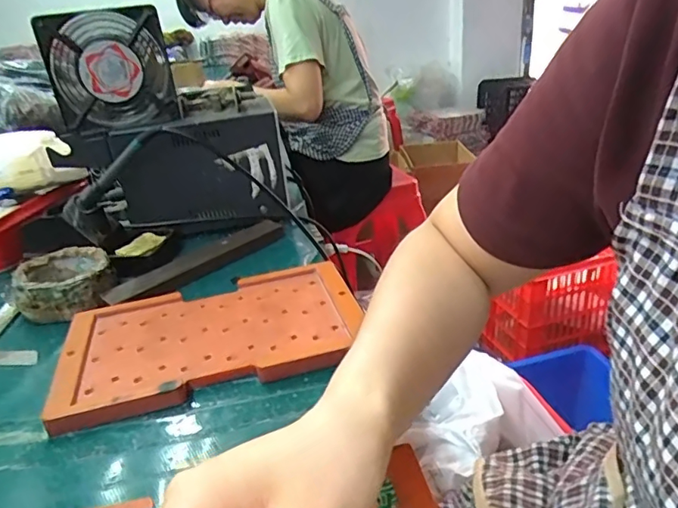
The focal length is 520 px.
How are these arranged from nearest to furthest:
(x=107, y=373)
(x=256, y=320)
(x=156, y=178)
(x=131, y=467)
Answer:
(x=131, y=467), (x=107, y=373), (x=256, y=320), (x=156, y=178)

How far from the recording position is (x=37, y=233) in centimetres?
57.4

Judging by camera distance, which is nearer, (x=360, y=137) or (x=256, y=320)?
(x=256, y=320)

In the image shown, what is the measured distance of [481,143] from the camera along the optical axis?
2.683m

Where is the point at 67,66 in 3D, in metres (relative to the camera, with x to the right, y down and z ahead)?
(-0.292, -0.203, 0.562)

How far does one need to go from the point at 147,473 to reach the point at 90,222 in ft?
1.090

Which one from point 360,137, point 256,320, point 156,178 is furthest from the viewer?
point 360,137

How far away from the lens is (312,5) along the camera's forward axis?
4.069 ft

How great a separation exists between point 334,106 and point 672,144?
117.5 centimetres

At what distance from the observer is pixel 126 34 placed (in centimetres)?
54.6

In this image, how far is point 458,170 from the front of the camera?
2.199 meters

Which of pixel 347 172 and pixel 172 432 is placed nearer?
pixel 172 432

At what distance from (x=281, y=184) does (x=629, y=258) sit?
44.5 cm

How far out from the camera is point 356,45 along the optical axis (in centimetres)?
132.7

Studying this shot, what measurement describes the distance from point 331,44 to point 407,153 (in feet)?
3.563

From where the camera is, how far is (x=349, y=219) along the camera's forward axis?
146.7cm

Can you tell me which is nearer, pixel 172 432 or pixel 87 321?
pixel 172 432

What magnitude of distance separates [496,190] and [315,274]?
227 millimetres

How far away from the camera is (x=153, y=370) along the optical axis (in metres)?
0.392

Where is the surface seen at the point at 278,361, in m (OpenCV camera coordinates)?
(-0.045, 0.081, 0.392)

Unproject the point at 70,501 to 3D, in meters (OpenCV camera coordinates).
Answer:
(-0.157, 0.145, 0.306)

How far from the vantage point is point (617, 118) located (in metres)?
0.229

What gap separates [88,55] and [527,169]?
17.57 inches
